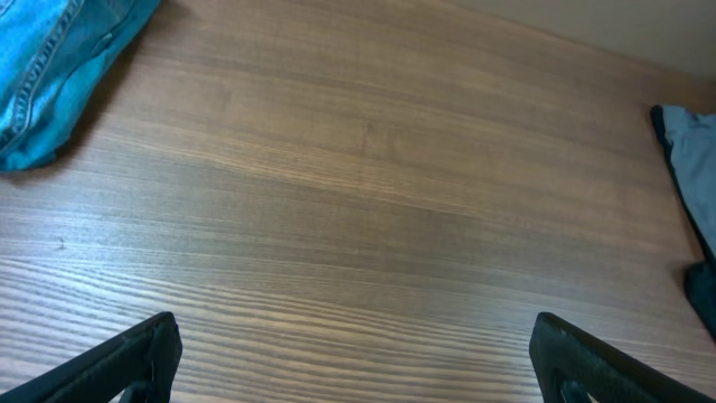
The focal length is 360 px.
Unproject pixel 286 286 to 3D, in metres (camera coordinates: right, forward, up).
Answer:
(-0.068, 0.340, -0.078)

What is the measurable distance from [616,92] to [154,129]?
2.256 ft

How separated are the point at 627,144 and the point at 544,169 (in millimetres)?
179

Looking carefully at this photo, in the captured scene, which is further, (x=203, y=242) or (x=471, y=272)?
(x=471, y=272)

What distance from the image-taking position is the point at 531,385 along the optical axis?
35.9 centimetres

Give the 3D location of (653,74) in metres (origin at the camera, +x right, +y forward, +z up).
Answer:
(0.534, 0.650, 0.232)

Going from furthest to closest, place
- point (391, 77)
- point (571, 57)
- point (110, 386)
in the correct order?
point (571, 57), point (391, 77), point (110, 386)

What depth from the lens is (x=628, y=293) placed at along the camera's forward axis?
0.43 meters

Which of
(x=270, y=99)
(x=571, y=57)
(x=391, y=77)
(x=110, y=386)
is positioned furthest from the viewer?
(x=571, y=57)

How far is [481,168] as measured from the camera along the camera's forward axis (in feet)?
1.50

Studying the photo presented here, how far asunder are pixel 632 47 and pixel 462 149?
1.460ft

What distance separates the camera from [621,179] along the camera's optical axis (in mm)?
515

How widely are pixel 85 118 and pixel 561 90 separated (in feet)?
2.07

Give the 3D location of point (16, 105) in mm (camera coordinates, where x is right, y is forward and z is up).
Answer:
(-284, 298, 80)

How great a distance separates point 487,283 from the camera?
39.4 cm

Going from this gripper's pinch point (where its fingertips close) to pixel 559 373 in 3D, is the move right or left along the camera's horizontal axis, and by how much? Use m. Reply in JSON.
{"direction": "right", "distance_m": 0.047}

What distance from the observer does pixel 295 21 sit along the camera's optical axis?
0.48 meters

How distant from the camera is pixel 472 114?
49.3 centimetres

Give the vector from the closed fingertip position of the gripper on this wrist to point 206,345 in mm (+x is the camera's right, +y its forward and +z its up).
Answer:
(-128, 209, -86)

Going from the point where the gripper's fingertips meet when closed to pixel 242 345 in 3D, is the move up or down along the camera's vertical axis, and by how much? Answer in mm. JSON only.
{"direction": "down", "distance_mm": 89}

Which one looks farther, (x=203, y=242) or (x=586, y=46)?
(x=586, y=46)

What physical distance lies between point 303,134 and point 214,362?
245 millimetres

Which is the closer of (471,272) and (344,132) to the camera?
(471,272)

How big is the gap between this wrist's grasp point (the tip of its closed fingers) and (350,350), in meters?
0.26

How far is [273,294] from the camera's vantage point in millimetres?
334

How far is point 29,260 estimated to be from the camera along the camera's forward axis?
29.7 cm

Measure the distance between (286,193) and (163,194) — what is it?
0.383ft
